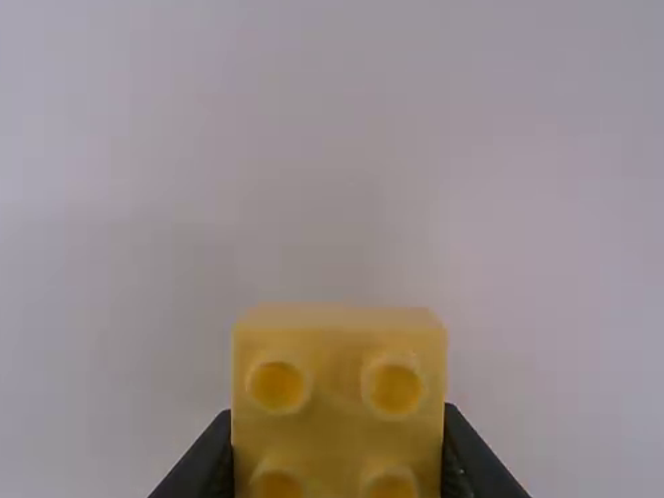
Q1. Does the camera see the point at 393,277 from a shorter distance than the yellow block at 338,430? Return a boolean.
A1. False

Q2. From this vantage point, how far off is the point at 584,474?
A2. 14 centimeters.

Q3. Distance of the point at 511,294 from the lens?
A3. 14 centimeters.

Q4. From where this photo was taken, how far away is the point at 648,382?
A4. 14 centimeters.

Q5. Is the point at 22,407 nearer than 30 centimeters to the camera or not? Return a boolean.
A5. True

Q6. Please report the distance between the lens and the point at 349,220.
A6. 14 centimeters.

